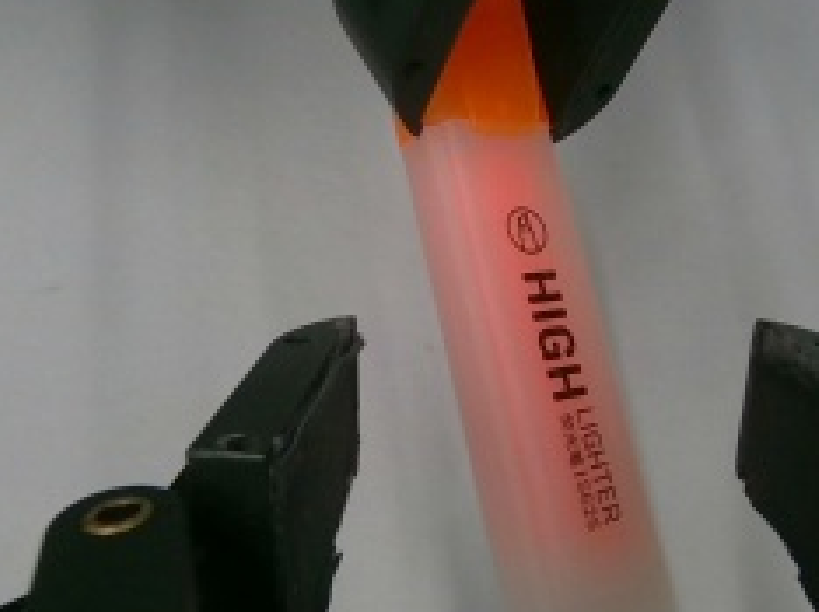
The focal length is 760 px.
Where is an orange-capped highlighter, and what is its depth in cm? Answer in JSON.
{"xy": [586, 585], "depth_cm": 10.0}
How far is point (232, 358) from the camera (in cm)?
17.7
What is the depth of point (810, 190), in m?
0.211
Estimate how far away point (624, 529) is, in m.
0.103
